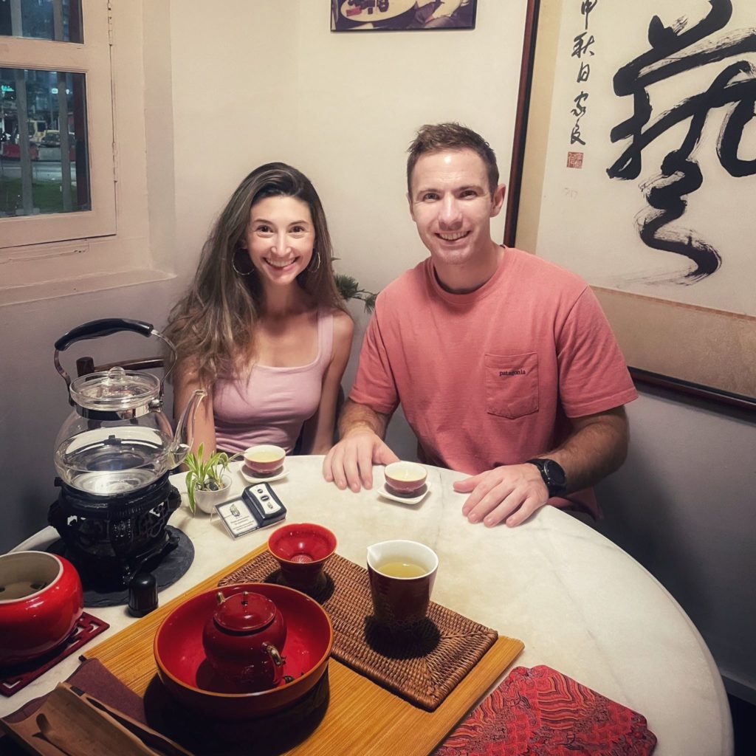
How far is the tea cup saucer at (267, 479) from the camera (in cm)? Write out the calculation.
Opposite edges: (239, 473), (288, 476)
Physical size ~ 10.1 cm
Apparent size = sqrt((288 - 239)**2 + (476 - 473)**2) = 49 px
Focal length ~ 700 px
Depth = focal length * physical size / apparent size = 700 * 10.1 / 49 = 144.3 cm
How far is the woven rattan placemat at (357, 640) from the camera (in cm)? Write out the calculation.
Opposite edges: (242, 564), (466, 675)
Physical size ~ 35.3 cm
Apparent size = sqrt((466 - 242)**2 + (675 - 564)**2) = 250 px
Depth = focal length * physical size / apparent size = 700 * 35.3 / 250 = 98.8 cm
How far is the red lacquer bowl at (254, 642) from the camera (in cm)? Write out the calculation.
Opposite edges: (154, 650), (331, 650)
Physical size ~ 22.7 cm
Apparent size = 331 - 154 = 177 px
Depth = focal length * physical size / apparent size = 700 * 22.7 / 177 = 89.8 cm
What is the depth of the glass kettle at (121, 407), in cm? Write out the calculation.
Opposite edges: (118, 318), (118, 495)
Physical size ~ 30.6 cm
Apparent size = 495 - 318 = 177 px
Depth = focal length * physical size / apparent size = 700 * 30.6 / 177 = 121.0 cm
